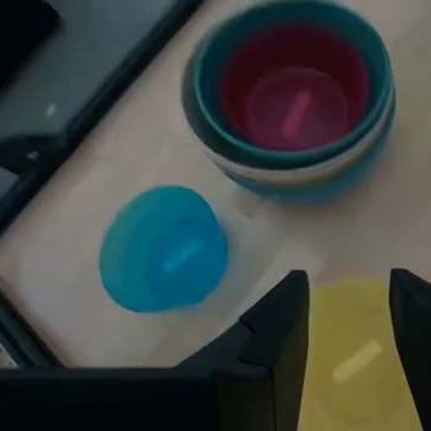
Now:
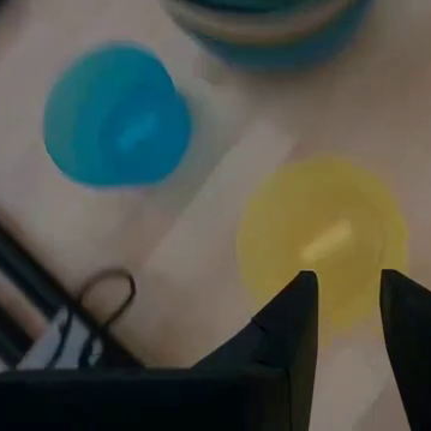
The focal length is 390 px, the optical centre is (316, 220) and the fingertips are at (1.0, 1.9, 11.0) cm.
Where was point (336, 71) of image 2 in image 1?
[358, 200]
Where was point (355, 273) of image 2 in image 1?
[384, 391]
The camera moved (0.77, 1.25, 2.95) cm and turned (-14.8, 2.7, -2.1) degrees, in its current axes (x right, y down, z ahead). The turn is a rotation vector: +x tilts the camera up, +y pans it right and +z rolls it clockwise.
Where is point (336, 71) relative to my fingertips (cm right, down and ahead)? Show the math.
Match in image 1: (358, 200)
Lens distortion: small
Corrected for the turn = (358, 200) rotated by (14.8, -2.7, 2.1) degrees = (344, 97)
Parallax in y = 97 - 71 = 26 px
Pixels from centre = 97 - 220 = -123 px
Depth = (focal length × move down - pixels from centre × move ahead) / parallax = (390 × 1.25 - (-123) × 2.95) / 26 = (487.5 - (-362.85)) / 26 = 850.35 / 26 = 32.7 cm
Right of the camera = (x - centre x) × depth / focal length = (336 - 316) × 32.7 / 390 = 1.7 cm
Down from the camera = (y - centre y) × depth / focal length = (71 - 220) × 32.7 / 390 = -12.5 cm
From the fingertips = (right, down, depth) - fingertips = (1.7, -12.5, 32.7) - (1.0, 1.9, 11.0) = (0.7, -14.4, 21.7) cm
Between the fingers? no
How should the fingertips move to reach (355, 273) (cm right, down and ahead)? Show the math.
Match in image 1: (384, 391)
Lens distortion: small
Corrected for the turn = (384, 391) rotated by (14.8, -2.7, 2.1) degrees = (357, 282)
Parallax in y = 282 - 273 = 9 px, too small to triangulate
Depth by eye ≈ 30.4 cm
Right of the camera = (x - centre x) × depth / focal length = (355 - 316) × 30.4 / 390 = 3.0 cm
Down from the camera = (y - centre y) × depth / focal length = (273 - 220) × 30.4 / 390 = 4.1 cm
From the fingertips = (right, down, depth) - fingertips = (3.0, 4.1, 30.4) - (1.0, 1.9, 11.0) = (2.0, 2.2, 19.4) cm
Between the fingers? no
